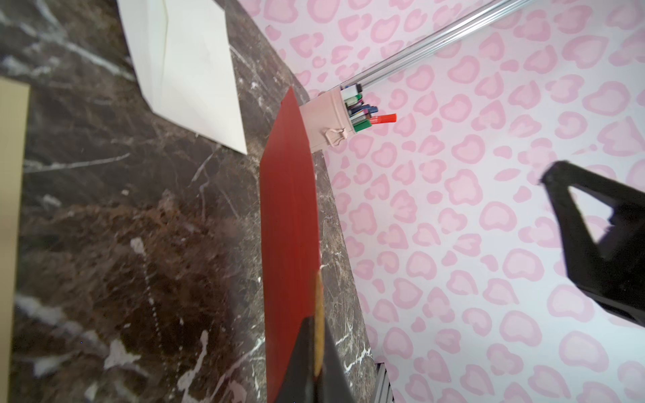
Can you tell if the spot at pixel (70, 151) is closer to the camera than the spot at pixel (562, 239)? Reply YES or NO. YES.
Tell me whether the spot at pixel (533, 231) is closer to the camera than the spot at pixel (138, 43). Reply YES or NO. NO.
Which sits closer to the camera, the spot at pixel (318, 389) or the spot at pixel (517, 361), in this frame? The spot at pixel (318, 389).
Estimate how far from the lens the spot at pixel (388, 259) is. Measure in millimeters. 618 mm.
